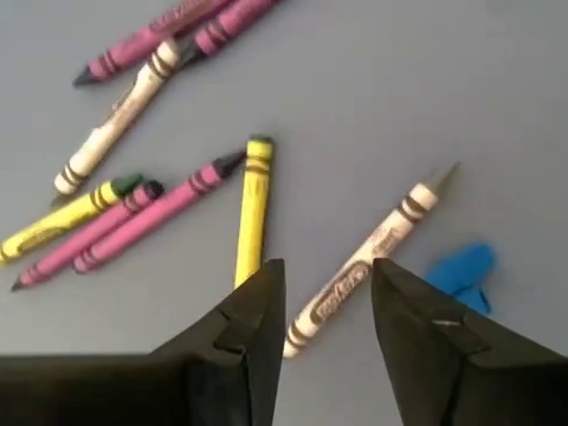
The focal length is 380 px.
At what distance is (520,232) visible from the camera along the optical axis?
11.7cm

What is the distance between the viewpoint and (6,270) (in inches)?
7.50

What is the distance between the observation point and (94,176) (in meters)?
0.17

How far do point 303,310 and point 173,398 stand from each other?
0.10 metres

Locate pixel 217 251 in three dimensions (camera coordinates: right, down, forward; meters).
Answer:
(-0.026, 0.015, 0.152)

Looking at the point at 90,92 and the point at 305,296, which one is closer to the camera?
the point at 305,296

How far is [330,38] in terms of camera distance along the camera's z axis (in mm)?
132

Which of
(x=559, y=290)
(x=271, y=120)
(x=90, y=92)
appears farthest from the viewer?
(x=90, y=92)

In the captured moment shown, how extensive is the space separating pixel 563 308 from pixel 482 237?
3.2 centimetres

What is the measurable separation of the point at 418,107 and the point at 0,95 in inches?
7.40

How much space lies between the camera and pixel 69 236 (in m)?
0.17

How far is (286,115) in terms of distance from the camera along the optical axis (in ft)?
0.46

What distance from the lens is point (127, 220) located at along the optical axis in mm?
158

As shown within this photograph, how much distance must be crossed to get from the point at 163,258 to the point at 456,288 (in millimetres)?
112

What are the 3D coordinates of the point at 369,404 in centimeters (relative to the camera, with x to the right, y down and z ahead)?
(3.1, 6.9, 13.7)

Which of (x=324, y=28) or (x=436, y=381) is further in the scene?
(x=324, y=28)

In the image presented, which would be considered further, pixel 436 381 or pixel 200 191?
pixel 200 191

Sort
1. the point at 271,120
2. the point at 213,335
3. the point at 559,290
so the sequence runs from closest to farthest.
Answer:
the point at 213,335 < the point at 559,290 < the point at 271,120

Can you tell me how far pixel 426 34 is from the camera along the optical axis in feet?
0.40

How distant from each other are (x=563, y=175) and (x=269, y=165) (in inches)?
3.72

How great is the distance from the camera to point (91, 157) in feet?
0.53

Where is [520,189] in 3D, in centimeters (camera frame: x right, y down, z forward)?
(7.3, -0.7, 11.6)

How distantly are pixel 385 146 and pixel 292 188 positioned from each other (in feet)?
0.12
